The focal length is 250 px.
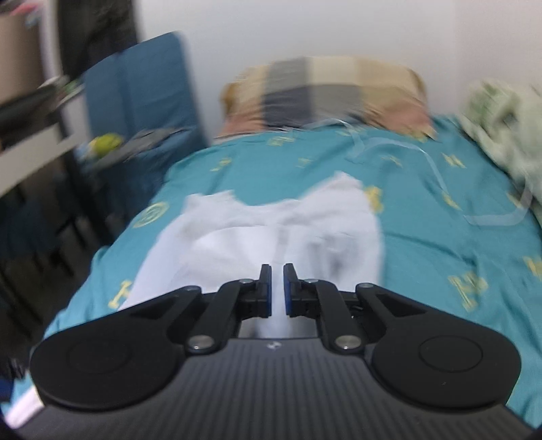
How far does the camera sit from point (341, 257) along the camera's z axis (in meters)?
0.216

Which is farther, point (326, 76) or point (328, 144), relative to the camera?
point (326, 76)

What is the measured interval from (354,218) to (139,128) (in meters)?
1.239

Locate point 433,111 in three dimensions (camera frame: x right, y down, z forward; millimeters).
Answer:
(750, -466, 955)

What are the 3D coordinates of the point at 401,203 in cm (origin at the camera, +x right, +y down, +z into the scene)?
(19.6, -1.1, 35.9)

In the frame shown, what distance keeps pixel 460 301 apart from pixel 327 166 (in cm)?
37.0

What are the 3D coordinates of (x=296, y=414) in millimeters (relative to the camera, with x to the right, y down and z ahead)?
(4, 38, 35)

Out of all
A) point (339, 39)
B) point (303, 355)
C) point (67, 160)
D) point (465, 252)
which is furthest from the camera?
point (339, 39)

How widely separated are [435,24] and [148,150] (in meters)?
1.374

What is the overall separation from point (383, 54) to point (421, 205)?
897 millimetres

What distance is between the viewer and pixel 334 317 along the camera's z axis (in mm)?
67

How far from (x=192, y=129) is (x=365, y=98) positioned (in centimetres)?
73.4

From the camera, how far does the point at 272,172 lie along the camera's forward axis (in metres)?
0.513

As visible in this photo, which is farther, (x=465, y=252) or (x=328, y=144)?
(x=328, y=144)

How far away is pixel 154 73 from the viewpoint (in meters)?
1.018

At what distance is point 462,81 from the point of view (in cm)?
84.3

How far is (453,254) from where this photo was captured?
0.252 meters

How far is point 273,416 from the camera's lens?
35 millimetres

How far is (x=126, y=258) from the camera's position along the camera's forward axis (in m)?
0.339

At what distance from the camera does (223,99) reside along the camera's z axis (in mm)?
1004

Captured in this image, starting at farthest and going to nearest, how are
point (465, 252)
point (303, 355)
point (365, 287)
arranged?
1. point (465, 252)
2. point (365, 287)
3. point (303, 355)

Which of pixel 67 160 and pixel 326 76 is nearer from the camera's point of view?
pixel 67 160

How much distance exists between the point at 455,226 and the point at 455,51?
1.093 m
